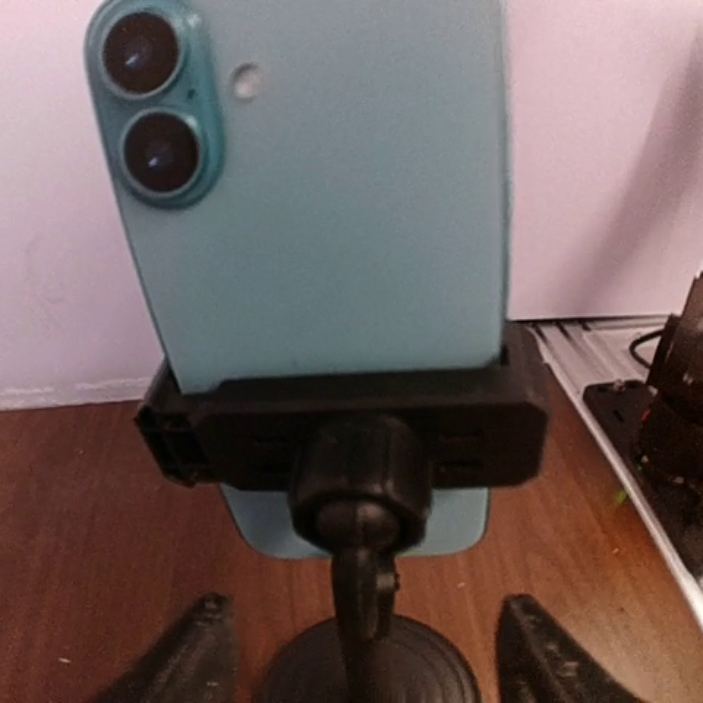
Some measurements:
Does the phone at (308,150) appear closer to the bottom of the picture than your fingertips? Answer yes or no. No.
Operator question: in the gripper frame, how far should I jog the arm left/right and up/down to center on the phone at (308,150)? To line the gripper up with the phone at (308,150) in its own frame, it should move 1.0 centimetres to the left and 8.8 centimetres up.
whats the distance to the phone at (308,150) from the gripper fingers The phone at (308,150) is 9.0 centimetres away.
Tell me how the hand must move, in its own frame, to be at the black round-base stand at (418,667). Go 2.8 centimetres to the right, 14.6 centimetres down and 7.5 centimetres forward.
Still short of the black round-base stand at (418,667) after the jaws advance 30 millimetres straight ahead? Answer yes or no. Yes
